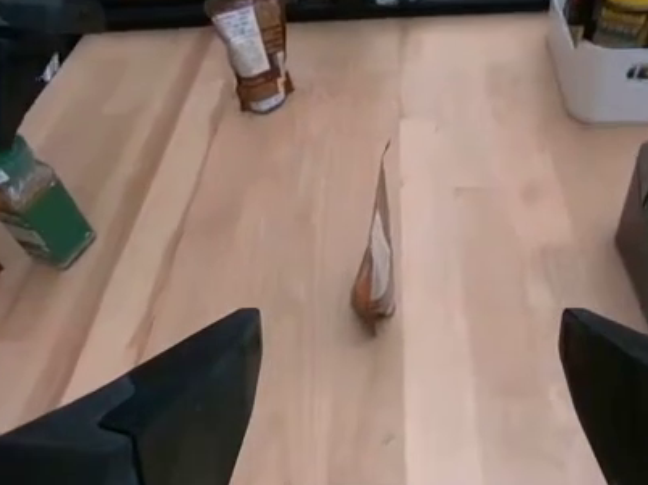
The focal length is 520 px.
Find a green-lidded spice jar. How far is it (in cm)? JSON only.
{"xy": [21, 190], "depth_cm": 37.1}
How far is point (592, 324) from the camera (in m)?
0.095
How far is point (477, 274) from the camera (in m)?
0.400
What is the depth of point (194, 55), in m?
0.635
